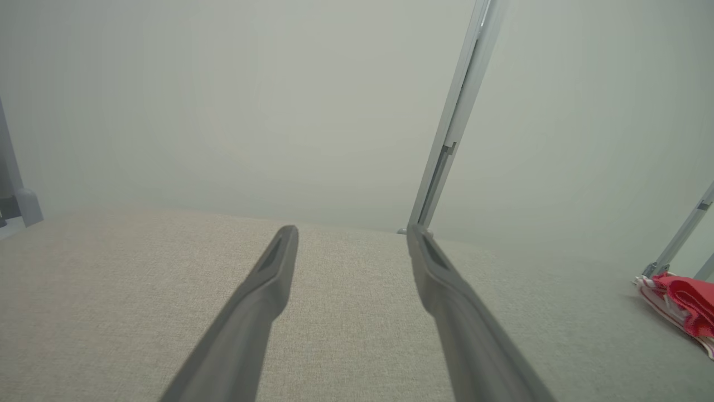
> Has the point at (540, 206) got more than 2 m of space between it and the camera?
No.
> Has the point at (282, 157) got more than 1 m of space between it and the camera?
No.
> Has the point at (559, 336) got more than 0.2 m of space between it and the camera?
Yes.
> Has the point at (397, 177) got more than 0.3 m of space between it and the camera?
Yes.
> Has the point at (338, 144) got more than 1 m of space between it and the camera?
No.
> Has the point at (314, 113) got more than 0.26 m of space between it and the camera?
Yes.
